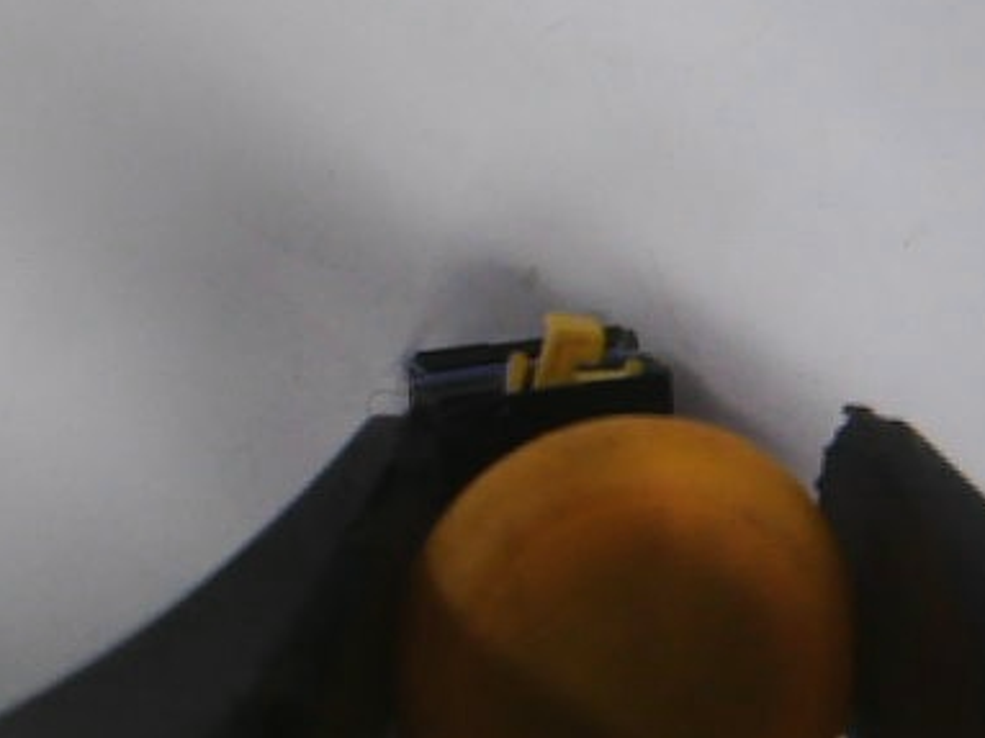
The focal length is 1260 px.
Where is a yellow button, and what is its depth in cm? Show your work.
Location: (628, 646)
Endpoints: (402, 651), (849, 651)
Apparent size = 849 - 402 = 447 px
Real size: about 3.7 cm
Distance from the camera = focal length * real size / apparent size = 1260 * 3.7 / 447 = 10.4 cm
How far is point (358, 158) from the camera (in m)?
0.169
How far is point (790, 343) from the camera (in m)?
0.183
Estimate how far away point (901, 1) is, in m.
0.185
